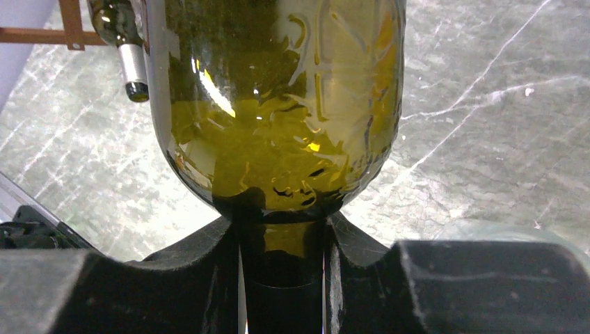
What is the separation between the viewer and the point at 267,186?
83 mm

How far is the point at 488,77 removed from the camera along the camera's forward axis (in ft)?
1.13

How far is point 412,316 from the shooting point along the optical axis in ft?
0.12

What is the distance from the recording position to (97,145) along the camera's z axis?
1.595 ft

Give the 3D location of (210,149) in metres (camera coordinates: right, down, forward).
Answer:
(-0.024, -0.004, 0.081)

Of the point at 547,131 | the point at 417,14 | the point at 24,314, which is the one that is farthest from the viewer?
the point at 417,14

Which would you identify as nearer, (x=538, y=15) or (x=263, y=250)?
(x=263, y=250)

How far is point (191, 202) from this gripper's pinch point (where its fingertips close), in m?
0.32

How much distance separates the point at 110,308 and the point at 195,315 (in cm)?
2.7

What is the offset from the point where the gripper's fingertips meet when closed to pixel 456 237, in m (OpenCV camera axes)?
(0.178, 0.061, 0.182)

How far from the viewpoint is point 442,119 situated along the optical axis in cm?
35.2

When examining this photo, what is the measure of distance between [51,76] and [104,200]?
0.26 metres

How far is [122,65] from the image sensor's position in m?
0.38

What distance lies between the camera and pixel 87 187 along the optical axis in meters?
0.48

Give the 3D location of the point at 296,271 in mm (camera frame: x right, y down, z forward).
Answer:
(-2, 36, 104)

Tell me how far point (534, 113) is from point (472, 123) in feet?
0.21

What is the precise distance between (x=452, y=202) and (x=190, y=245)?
1.062ft

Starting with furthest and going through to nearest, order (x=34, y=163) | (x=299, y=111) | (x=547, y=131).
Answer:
1. (x=34, y=163)
2. (x=547, y=131)
3. (x=299, y=111)

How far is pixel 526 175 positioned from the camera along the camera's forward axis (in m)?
0.32

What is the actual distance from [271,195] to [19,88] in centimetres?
71.0

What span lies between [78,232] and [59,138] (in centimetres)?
16.8

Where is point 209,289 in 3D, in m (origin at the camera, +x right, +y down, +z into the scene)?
(-0.022, 0.030, 0.072)

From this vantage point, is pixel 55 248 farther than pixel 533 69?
Yes

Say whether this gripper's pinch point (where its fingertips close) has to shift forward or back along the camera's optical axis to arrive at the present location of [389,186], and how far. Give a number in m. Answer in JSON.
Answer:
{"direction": "forward", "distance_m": 0.209}

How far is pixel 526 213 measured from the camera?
317mm

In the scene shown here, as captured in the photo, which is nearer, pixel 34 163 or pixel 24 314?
pixel 24 314

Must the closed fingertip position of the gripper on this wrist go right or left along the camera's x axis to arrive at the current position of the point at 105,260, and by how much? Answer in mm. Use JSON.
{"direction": "left", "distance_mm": 20}
